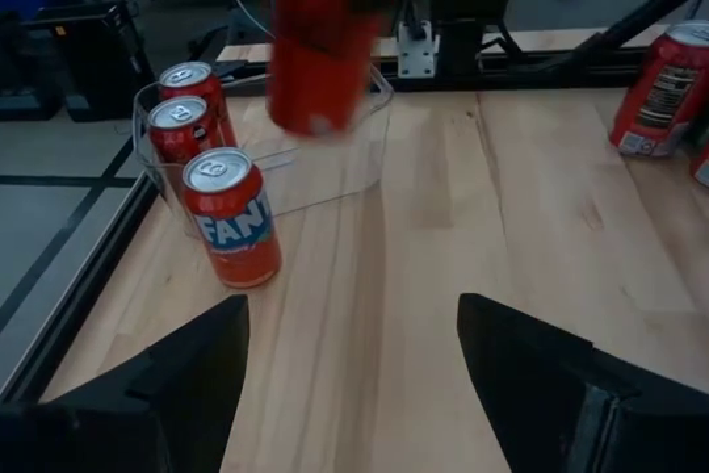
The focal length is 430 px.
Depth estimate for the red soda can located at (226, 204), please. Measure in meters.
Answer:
0.322 m.
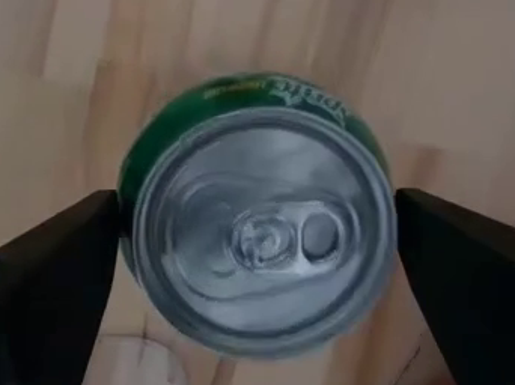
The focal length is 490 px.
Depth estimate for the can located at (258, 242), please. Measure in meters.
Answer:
0.098 m.
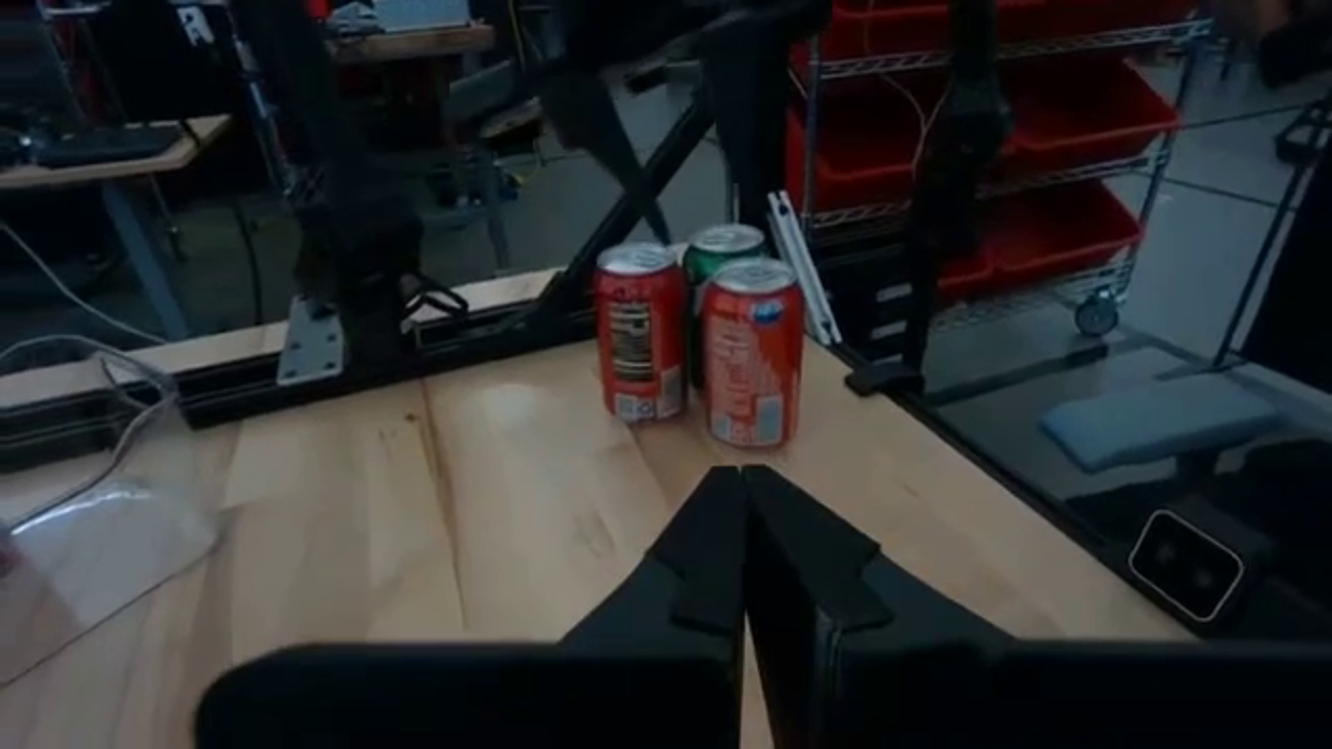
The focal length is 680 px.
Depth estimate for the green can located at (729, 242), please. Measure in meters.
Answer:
0.479 m.
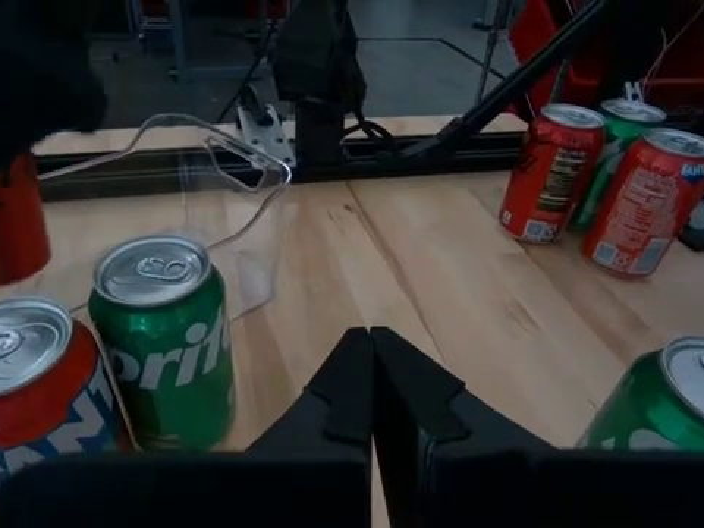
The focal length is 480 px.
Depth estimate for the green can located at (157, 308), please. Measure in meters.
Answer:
0.212 m.
